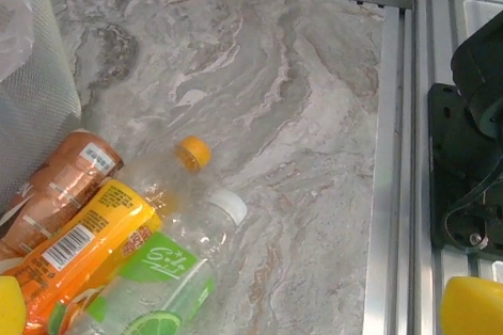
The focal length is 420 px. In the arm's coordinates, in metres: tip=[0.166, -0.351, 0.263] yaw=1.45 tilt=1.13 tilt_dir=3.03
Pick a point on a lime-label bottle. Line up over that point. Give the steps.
Lime-label bottle: at (161, 298)
Where the gripper would land: below the image
Offset right in the image ~ -0.048 m
Offset up in the image ~ 0.065 m
Image right, in the arm's axes = (cos(yaw), sin(yaw)) = (cos(1.45), sin(1.45)) = (0.121, 0.993)
Image up, in the arm's axes = (-sin(yaw), cos(yaw)) = (-0.993, 0.121)
Move = offset right * image right + offset up * image up = -0.048 * (0.121, 0.993) + 0.065 * (-0.993, 0.121) = (-0.070, -0.040) m
Goal = tip + move = (0.166, -0.351) + (-0.070, -0.040) = (0.096, -0.391) m
Distance to move = sqrt((-0.070)**2 + (-0.040)**2) = 0.081 m
Already lined up (within 0.02 m)? 0.081 >= 0.02, so no
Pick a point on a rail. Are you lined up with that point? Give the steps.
Rail: at (391, 207)
Where the gripper would land: below the image
Offset right in the image ~ 0.147 m
Offset up in the image ~ 0.171 m
Image right, in the arm's axes = (cos(yaw), sin(yaw)) = (cos(1.45), sin(1.45)) = (0.121, 0.993)
Image up, in the arm's axes = (-sin(yaw), cos(yaw)) = (-0.993, 0.121)
Move = offset right * image right + offset up * image up = 0.147 * (0.121, 0.993) + 0.171 * (-0.993, 0.121) = (-0.152, 0.167) m
Goal = tip + move = (0.166, -0.351) + (-0.152, 0.167) = (0.014, -0.184) m
Distance to move = sqrt((-0.152)**2 + 0.167**2) = 0.226 m
Lined up (within 0.02 m)? 0.226 >= 0.02, so no
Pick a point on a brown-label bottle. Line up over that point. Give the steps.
Brown-label bottle: at (54, 191)
Where the gripper would land: below the image
Offset right in the image ~ -0.140 m
Offset up in the image ~ 0.145 m
Image right, in the arm's axes = (cos(yaw), sin(yaw)) = (cos(1.45), sin(1.45)) = (0.121, 0.993)
Image up, in the arm's axes = (-sin(yaw), cos(yaw)) = (-0.993, 0.121)
Move = offset right * image right + offset up * image up = -0.140 * (0.121, 0.993) + 0.145 * (-0.993, 0.121) = (-0.161, -0.121) m
Goal = tip + move = (0.166, -0.351) + (-0.161, -0.121) = (0.005, -0.472) m
Distance to move = sqrt((-0.161)**2 + (-0.121)**2) = 0.201 m
Already lined up (within 0.02 m)? 0.201 >= 0.02, so no
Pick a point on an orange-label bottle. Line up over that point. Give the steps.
Orange-label bottle: at (87, 255)
Where the gripper would land: below the image
Offset right in the image ~ -0.104 m
Offset up in the image ~ 0.093 m
Image right, in the arm's axes = (cos(yaw), sin(yaw)) = (cos(1.45), sin(1.45)) = (0.121, 0.993)
Image up, in the arm's axes = (-sin(yaw), cos(yaw)) = (-0.993, 0.121)
Move = offset right * image right + offset up * image up = -0.104 * (0.121, 0.993) + 0.093 * (-0.993, 0.121) = (-0.105, -0.092) m
Goal = tip + move = (0.166, -0.351) + (-0.105, -0.092) = (0.061, -0.443) m
Distance to move = sqrt((-0.105)**2 + (-0.092)**2) = 0.140 m
Already lined up (within 0.02 m)? 0.140 >= 0.02, so no
